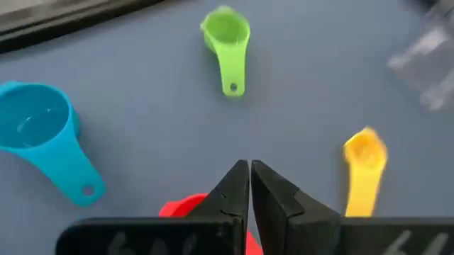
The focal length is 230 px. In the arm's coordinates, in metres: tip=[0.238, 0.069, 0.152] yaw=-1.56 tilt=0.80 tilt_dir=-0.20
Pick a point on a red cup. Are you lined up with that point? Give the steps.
Red cup: at (180, 210)
Spot straight below the gripper: (206, 207)
Error right in the image ≈ -0.029 m
Error up in the image ≈ -0.007 m
Image right, in the arm's axes = (cos(yaw), sin(yaw)) = (cos(-1.56), sin(-1.56)) = (0.011, -1.000)
Image up, in the arm's axes = (-sin(yaw), cos(yaw)) = (1.000, 0.011)
Move = error right · image right + error up · image up = -0.029 · (0.011, -1.000) + (-0.007) · (1.000, 0.011) = (-0.007, 0.029) m
Target = tip + move = (0.238, 0.069) + (-0.007, 0.029) = (0.231, 0.098) m
Distance to move = √((-0.007)² + 0.029²) = 0.030 m
Lined up (within 0.02 m)? 0.030 ≥ 0.02, so no
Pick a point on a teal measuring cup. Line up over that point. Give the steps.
Teal measuring cup: at (38, 115)
Spot straight below the gripper: (206, 207)
Error right in the image ≈ -0.206 m
Error up in the image ≈ 0.099 m
Image right, in the arm's axes = (cos(yaw), sin(yaw)) = (cos(-1.56), sin(-1.56)) = (0.011, -1.000)
Image up, in the arm's axes = (-sin(yaw), cos(yaw)) = (1.000, 0.011)
Move = error right · image right + error up · image up = -0.206 · (0.011, -1.000) + 0.099 · (1.000, 0.011) = (0.097, 0.207) m
Target = tip + move = (0.238, 0.069) + (0.097, 0.207) = (0.335, 0.276) m
Distance to move = √(0.097² + 0.207²) = 0.229 m
Lined up before moving (within 0.02 m)? 0.229 ≥ 0.02, so no
